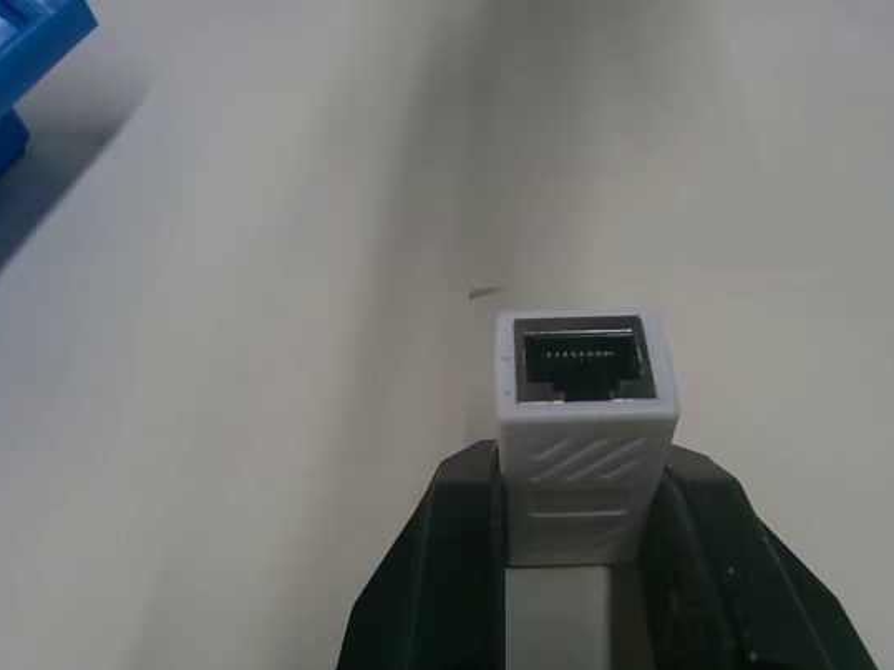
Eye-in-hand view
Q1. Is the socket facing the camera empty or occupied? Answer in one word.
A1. Empty

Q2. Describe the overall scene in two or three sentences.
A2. Two dark gripper fingers hold a small white piece with a socket in its end, above a plain pale surface. Part of a bright blue object shows in the upper left corner. The surface has a small dark mark on it.

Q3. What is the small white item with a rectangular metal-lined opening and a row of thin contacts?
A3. It is a network cable coupler with an Ethernet-style socket.

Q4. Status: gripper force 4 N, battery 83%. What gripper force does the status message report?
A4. The reported gripper force is 4 N.

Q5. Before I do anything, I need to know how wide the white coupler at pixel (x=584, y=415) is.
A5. The white coupler at pixel (x=584, y=415): about 2.0 cm.

